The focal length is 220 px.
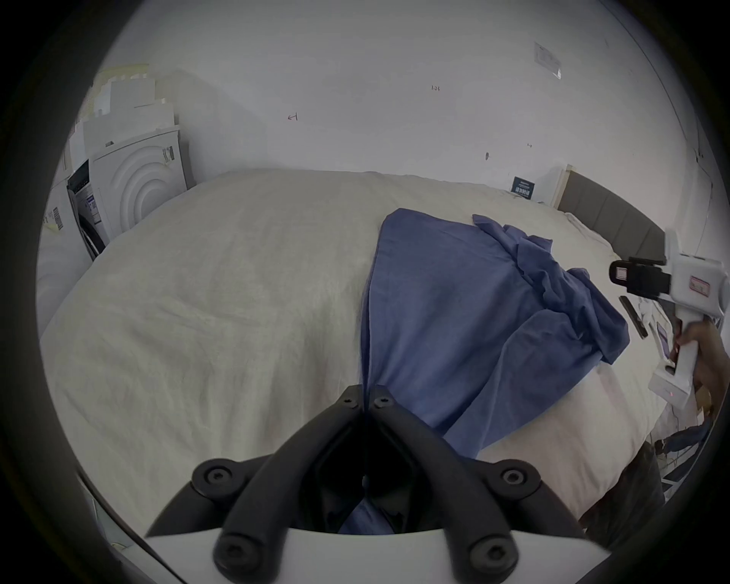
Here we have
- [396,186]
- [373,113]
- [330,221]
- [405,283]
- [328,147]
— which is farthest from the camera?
[328,147]

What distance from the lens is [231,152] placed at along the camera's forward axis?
2.679ft

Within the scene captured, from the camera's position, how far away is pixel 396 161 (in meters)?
0.925

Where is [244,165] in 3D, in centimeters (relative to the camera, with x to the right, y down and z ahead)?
(-62.3, -65.3, 87.6)

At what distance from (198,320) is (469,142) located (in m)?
1.255

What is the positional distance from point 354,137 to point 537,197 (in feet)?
3.834

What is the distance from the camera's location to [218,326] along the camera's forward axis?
0.699 feet

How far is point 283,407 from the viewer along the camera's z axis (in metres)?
0.162

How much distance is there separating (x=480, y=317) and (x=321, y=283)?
21.0cm

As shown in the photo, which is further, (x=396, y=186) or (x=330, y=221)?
(x=396, y=186)

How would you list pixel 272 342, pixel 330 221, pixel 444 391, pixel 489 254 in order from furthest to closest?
pixel 330 221, pixel 489 254, pixel 272 342, pixel 444 391

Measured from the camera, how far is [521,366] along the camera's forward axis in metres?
0.188

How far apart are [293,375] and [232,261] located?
8.84 inches

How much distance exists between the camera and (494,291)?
11.20 inches

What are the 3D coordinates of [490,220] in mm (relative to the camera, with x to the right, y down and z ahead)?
(301, -174, 445)

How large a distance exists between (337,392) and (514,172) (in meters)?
1.401

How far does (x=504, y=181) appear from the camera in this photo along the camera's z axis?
969 millimetres

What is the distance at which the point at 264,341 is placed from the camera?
0.207 meters

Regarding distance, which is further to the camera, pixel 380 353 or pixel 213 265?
pixel 213 265

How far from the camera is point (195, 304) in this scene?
0.757ft

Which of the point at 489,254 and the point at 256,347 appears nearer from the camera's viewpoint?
the point at 256,347

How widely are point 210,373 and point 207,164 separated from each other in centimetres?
124.1

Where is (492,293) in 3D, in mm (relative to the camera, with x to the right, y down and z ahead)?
(185, 1, 280)
